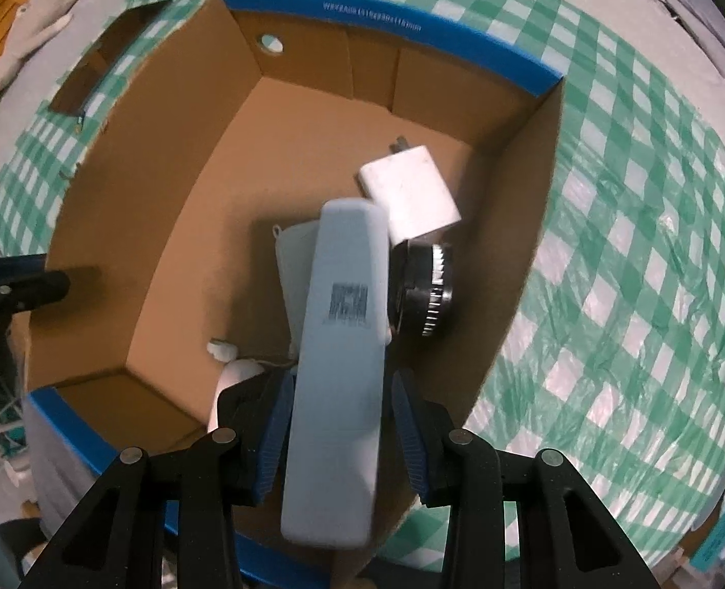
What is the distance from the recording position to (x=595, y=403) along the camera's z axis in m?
0.208

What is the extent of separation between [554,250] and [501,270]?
0.121 meters

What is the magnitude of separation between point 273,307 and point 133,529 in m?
0.190

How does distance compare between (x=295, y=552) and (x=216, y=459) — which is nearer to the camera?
(x=216, y=459)

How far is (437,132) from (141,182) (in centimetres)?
22.7

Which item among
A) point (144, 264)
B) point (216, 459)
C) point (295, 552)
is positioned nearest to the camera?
point (216, 459)

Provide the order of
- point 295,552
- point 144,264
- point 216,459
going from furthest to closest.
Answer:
1. point 144,264
2. point 295,552
3. point 216,459

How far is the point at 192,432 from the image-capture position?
203mm

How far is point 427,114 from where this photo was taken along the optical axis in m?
0.211

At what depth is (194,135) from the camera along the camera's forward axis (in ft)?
0.659

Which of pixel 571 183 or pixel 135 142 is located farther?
pixel 571 183

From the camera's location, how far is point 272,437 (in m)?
0.082

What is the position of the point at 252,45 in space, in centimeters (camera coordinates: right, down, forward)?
(-8.6, -20.7, 18.9)

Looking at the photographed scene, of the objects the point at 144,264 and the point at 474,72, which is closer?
the point at 474,72

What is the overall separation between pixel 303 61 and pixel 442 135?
127 mm

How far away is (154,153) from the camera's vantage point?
6.71 inches

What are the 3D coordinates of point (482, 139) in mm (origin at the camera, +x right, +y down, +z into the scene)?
(94, -119, 211)

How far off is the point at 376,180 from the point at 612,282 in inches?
8.54

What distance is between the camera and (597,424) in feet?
0.677

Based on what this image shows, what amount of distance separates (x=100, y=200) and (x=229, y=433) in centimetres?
17.3

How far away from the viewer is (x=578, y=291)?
214 millimetres

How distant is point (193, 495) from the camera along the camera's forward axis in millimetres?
52

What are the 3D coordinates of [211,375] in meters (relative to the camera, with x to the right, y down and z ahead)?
(-0.118, 0.063, 0.222)
